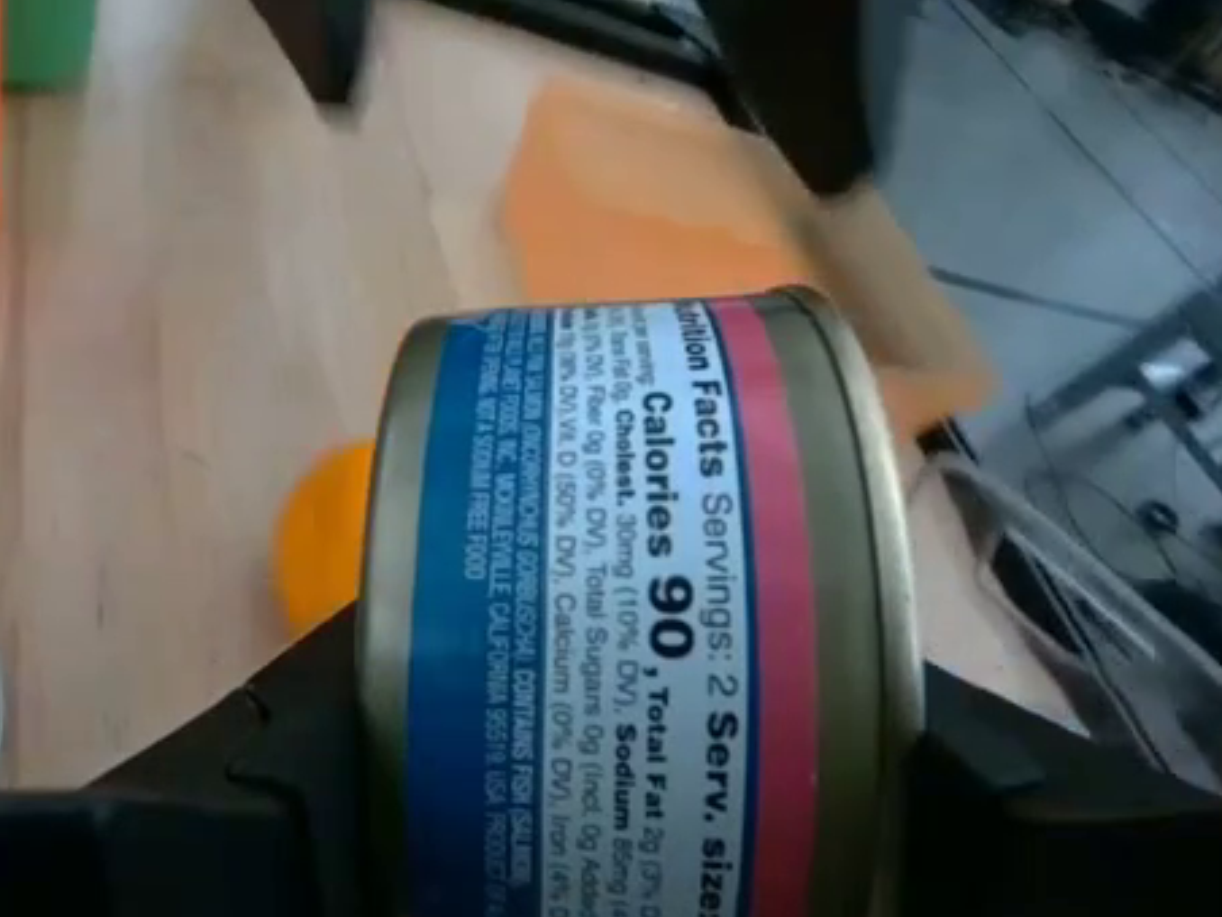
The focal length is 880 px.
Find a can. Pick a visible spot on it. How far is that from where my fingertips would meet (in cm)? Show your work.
Where the fingertips would meet: pixel (575, 613), depth ~ 10.9 cm
Can: pixel (642, 688), depth ~ 7.0 cm
Ahead = object depth - fingertip depth = 7.0 - 10.9 = -3.9 cm
Right of the fingertips ~ 0.2 cm
Down from the fingertips ~ -0.1 cm
Distance = sqrt(ahead**2 + right**2 + down**2) = sqrt((-3.9)**2 + 0.2**2 + (-0.1)**2) = 3.9 cm
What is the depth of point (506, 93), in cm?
60.5
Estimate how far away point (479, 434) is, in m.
0.078
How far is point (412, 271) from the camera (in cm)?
44.3
